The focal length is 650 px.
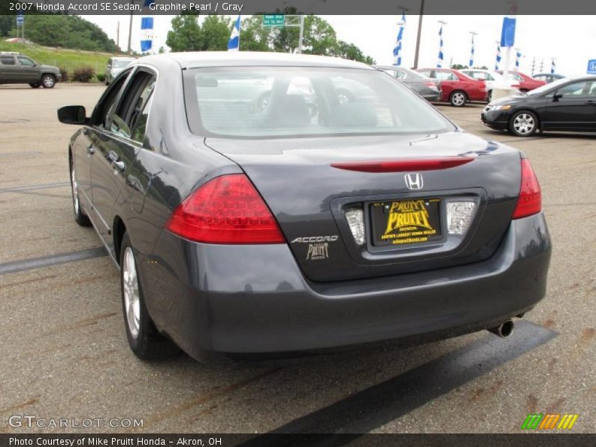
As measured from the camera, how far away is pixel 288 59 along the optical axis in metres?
3.93

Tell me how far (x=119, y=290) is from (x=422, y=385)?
2192mm

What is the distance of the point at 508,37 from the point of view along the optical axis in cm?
2119

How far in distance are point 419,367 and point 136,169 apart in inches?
69.6

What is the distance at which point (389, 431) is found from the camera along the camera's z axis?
2.77m

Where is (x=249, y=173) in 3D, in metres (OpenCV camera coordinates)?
(-0.19, -0.19, 2.55)

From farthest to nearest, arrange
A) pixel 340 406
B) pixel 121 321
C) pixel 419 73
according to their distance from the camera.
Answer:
pixel 419 73 → pixel 121 321 → pixel 340 406

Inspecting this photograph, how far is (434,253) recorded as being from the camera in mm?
2730

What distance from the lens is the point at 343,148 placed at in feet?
9.43

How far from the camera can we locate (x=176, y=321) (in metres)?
2.70

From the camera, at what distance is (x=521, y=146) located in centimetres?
1341

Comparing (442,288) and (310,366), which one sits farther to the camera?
(310,366)

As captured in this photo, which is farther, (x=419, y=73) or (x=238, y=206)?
(x=419, y=73)

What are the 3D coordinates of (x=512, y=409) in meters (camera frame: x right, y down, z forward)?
(0.98, 0.85, 2.97)

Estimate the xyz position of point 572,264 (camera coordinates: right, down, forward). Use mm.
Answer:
(2174, 322, 5139)

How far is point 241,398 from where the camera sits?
9.96 ft

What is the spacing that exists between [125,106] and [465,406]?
2.70 metres

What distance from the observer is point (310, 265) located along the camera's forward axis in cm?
255

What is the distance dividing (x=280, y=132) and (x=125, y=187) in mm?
891

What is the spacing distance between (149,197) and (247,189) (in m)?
0.62

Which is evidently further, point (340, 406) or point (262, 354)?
point (340, 406)

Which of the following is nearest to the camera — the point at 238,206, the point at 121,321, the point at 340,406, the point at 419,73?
the point at 238,206

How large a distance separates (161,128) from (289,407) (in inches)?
57.4
